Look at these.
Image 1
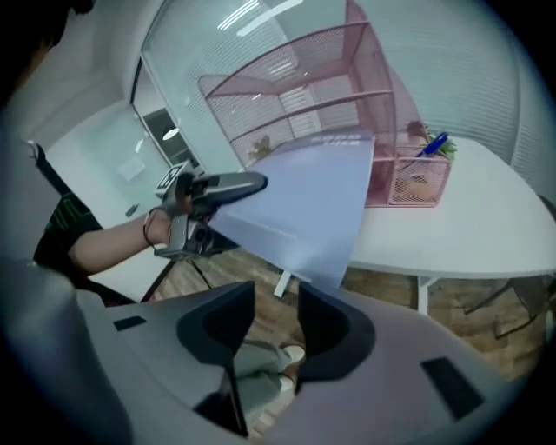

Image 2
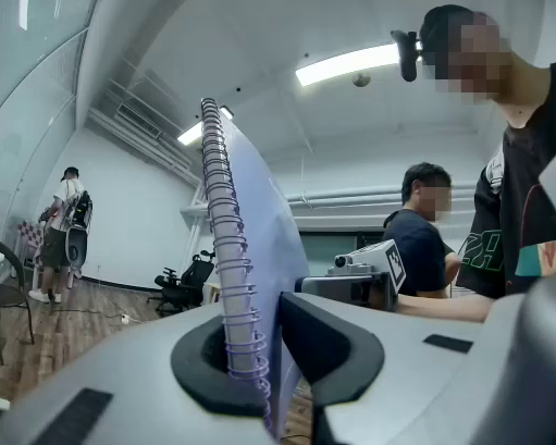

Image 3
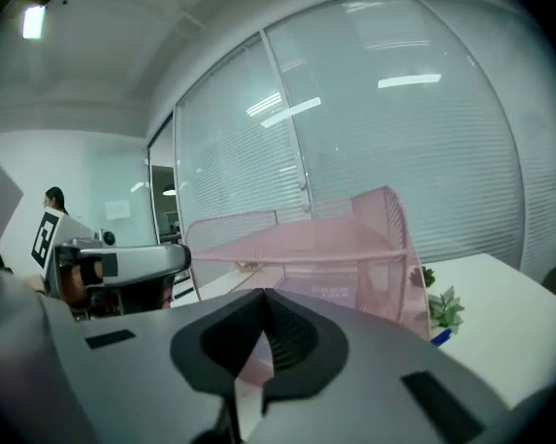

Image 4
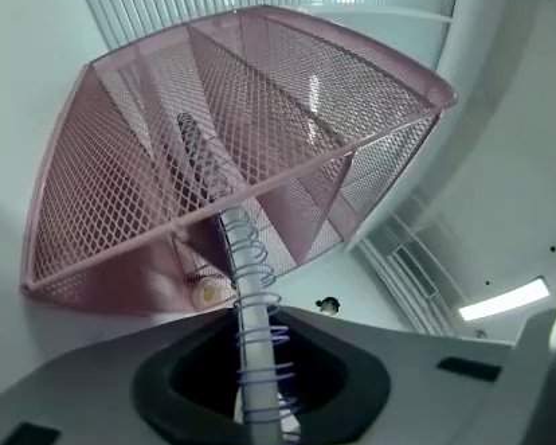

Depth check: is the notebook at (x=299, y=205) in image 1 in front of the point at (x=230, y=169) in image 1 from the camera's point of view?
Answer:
Yep
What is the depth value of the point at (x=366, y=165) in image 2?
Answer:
2.208 meters
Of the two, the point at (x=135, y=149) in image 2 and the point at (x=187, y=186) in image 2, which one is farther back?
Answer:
The point at (x=187, y=186) in image 2
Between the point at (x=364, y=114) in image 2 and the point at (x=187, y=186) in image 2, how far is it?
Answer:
3.988 meters
